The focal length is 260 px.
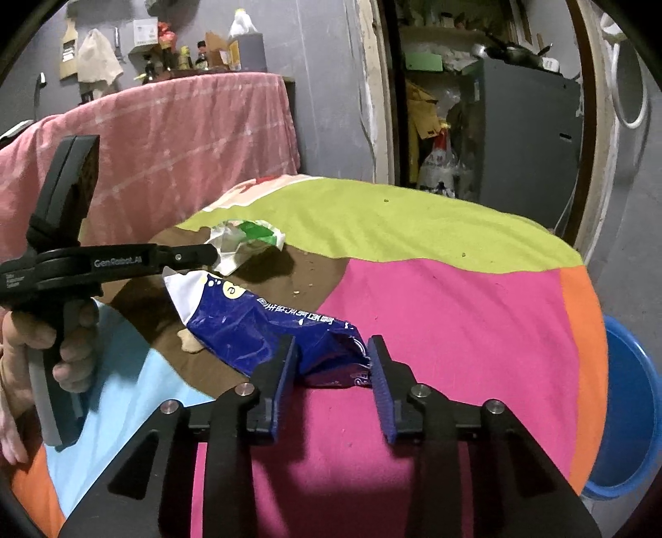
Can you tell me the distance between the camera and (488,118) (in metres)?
0.682

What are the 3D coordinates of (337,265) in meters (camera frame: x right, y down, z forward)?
(0.007, -0.008, 0.203)

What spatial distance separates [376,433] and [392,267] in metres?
0.120

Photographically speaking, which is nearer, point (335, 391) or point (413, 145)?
point (335, 391)

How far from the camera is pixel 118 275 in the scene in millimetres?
102

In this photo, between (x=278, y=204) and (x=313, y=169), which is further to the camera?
(x=313, y=169)

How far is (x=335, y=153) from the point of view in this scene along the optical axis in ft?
2.233

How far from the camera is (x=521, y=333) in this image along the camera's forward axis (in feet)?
0.367

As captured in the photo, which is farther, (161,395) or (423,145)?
(423,145)

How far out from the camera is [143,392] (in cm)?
11.0

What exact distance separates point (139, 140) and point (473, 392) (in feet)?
1.493

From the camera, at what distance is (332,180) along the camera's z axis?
14.08 inches

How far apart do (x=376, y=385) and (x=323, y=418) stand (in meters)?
0.032

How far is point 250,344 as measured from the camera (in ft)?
0.417

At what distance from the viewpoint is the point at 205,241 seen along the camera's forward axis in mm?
254

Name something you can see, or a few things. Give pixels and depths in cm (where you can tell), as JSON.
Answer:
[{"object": "blue basin", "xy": [625, 410]}, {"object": "food scrap", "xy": [191, 342], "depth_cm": 14.3}, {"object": "wrapper", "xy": [244, 238], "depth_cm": 19.0}, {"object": "blue snack bag", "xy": [265, 327], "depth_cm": 12.7}]

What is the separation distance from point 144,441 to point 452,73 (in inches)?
76.26

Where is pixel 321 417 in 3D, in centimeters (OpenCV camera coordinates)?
(-0.3, 6.5, 10.4)
